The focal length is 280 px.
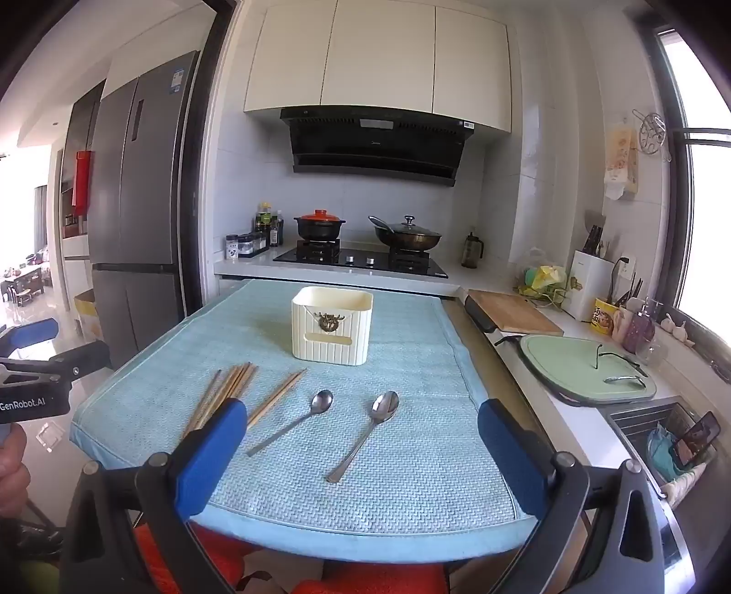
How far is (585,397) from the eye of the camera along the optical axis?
1.218ft

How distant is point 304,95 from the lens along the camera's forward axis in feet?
3.15

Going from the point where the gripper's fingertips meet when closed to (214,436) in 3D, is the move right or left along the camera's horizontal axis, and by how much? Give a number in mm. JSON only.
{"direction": "left", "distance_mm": 53}

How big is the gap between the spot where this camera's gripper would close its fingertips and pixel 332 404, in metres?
0.36

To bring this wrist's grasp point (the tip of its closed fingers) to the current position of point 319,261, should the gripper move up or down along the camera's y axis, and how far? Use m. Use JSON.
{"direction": "up", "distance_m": 0.281}

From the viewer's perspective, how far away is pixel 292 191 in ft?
4.86

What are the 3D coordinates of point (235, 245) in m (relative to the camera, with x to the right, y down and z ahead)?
(-0.547, -0.311, 1.115)

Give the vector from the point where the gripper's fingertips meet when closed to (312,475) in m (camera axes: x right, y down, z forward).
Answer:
(-0.065, 0.172, 0.193)

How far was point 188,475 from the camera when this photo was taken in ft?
0.21

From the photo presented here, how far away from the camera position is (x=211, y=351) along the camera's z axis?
1.877 feet

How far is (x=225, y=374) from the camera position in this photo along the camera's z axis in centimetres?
50.5

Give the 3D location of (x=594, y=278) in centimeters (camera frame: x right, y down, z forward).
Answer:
(83.7, -13.4, 74.4)

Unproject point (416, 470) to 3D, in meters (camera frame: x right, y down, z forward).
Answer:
(0.076, 0.213, 0.342)

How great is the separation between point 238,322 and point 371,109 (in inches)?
40.64

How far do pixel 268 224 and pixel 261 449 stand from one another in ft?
4.42

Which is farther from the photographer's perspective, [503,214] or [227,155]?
[503,214]

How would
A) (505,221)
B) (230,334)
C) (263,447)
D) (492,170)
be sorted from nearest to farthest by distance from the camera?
1. (263,447)
2. (230,334)
3. (505,221)
4. (492,170)

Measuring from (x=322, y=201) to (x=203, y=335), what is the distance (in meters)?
1.13

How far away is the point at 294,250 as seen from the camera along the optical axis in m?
1.39

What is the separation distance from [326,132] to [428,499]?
1468 mm

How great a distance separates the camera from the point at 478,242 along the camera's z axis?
1.36 metres

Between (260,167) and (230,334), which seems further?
(260,167)

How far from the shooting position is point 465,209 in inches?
57.21

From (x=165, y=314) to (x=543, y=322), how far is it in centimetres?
154.1

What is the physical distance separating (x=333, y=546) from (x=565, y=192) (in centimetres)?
130.6

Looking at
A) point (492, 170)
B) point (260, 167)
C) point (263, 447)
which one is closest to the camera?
point (263, 447)

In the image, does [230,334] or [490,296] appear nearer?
[230,334]
